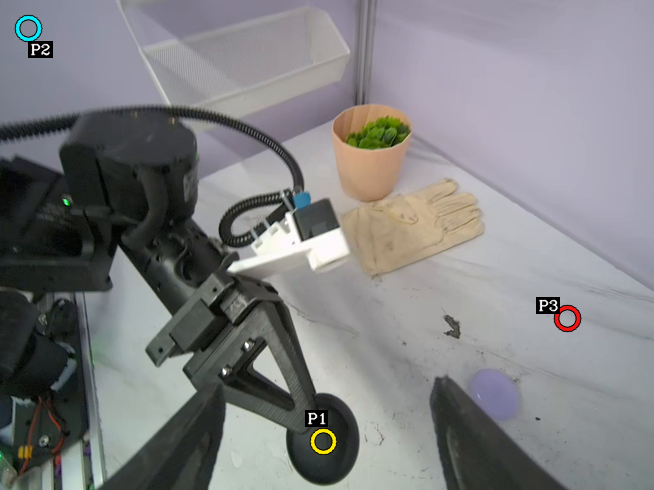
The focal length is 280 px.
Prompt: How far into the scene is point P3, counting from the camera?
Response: 38.7 cm

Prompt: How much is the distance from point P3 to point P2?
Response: 83.2 cm

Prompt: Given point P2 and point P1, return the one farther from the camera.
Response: point P2

